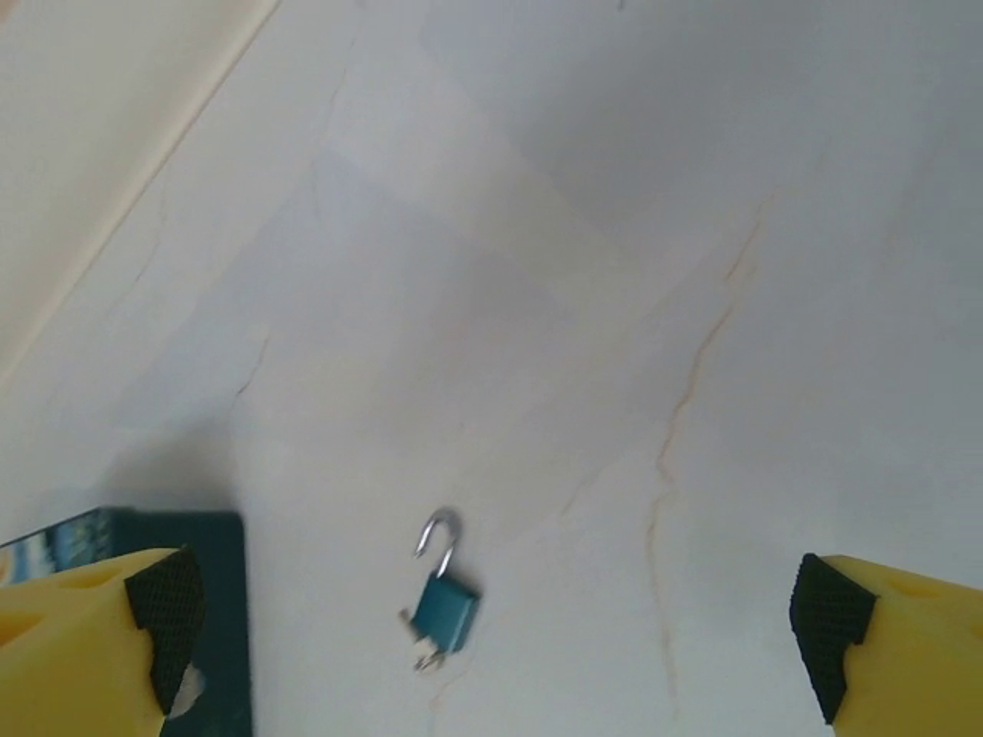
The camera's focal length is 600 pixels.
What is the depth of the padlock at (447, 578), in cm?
24.3
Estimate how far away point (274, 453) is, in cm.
33.5
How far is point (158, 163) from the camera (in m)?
0.492
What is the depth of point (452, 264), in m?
0.294
